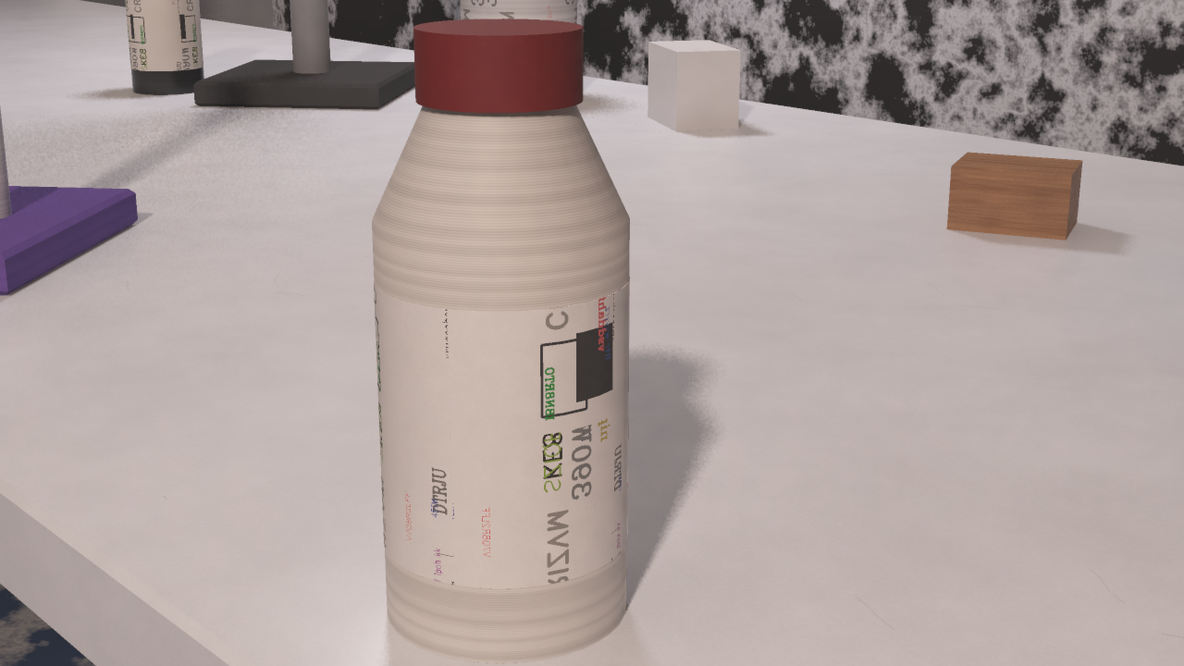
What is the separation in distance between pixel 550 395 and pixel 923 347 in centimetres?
22.8

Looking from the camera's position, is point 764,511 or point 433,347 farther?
point 764,511

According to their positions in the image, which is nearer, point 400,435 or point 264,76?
point 400,435

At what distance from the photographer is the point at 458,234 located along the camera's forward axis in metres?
0.263

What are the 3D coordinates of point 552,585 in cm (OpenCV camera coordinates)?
(-0.7, 4.6, 28.2)

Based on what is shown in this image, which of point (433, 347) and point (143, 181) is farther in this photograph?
point (143, 181)

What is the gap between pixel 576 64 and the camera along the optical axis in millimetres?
271

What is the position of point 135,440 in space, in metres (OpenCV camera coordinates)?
(-0.116, 0.027, 0.394)

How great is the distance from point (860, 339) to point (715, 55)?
399mm

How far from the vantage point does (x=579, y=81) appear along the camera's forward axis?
0.273m

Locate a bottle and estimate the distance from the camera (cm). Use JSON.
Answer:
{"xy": [502, 352], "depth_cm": 26.7}

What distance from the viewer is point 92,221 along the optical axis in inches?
23.12

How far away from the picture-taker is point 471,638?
0.284 meters

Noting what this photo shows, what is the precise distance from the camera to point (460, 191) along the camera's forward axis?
0.264 metres

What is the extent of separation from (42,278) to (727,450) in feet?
0.927

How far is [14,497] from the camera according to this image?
362 mm

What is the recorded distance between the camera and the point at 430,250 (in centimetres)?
26.5

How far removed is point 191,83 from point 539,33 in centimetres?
77.7
